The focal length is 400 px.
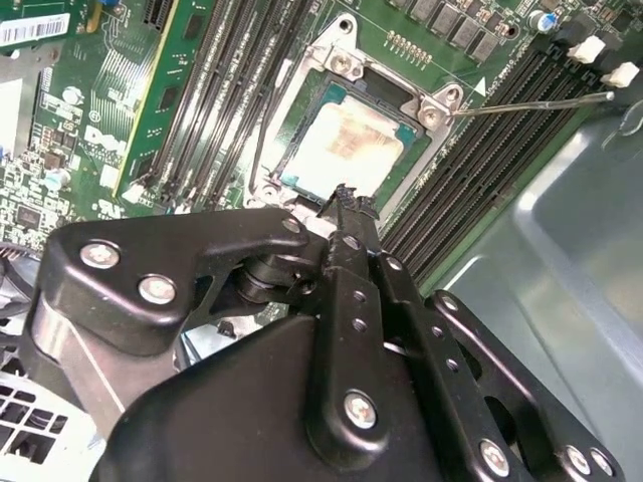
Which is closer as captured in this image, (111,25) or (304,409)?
(304,409)

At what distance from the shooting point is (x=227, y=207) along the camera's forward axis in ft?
0.682

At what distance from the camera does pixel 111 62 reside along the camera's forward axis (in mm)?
169

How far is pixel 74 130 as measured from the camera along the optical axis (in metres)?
0.186

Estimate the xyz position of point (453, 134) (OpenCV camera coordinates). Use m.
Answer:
(0.063, -0.050, 0.188)

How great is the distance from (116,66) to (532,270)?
0.206 metres

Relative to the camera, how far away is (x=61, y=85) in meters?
0.174

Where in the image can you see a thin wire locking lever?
(512, 106)

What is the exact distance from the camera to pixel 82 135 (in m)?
0.187

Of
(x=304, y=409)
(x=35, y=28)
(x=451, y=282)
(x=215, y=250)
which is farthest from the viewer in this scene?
(x=451, y=282)

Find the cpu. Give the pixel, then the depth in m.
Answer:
(347, 141), 0.181 m

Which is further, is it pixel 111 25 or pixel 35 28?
pixel 111 25

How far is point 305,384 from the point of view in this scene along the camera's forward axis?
0.070 meters

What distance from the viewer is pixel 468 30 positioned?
6.20 inches

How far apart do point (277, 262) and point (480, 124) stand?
0.129 m

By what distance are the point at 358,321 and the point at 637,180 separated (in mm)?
144

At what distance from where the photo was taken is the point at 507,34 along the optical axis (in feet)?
0.537

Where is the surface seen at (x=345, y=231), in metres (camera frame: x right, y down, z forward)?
(0.009, -0.003, 0.136)

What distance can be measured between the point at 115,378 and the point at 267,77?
144 millimetres
